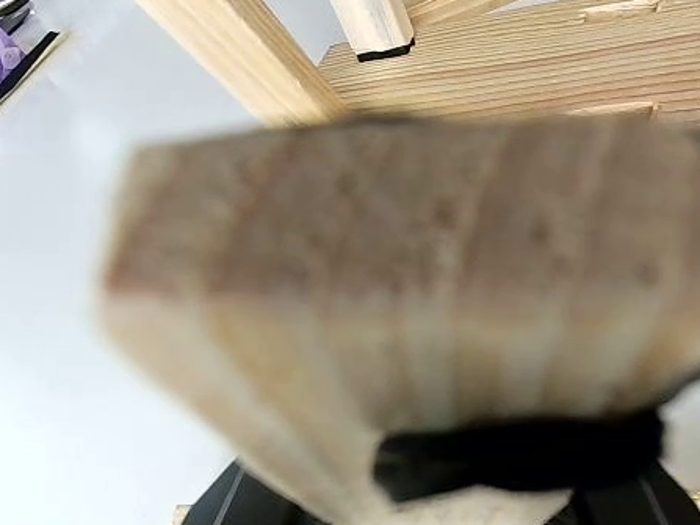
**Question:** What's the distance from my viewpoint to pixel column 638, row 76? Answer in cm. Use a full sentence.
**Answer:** The estimated depth of pixel column 638, row 76 from the camera is 20.2 cm.

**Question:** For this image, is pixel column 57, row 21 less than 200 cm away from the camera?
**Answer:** yes

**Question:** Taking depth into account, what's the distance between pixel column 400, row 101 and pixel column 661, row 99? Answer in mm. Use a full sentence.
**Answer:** From pixel column 400, row 101 to pixel column 661, row 99 it is 128 mm.

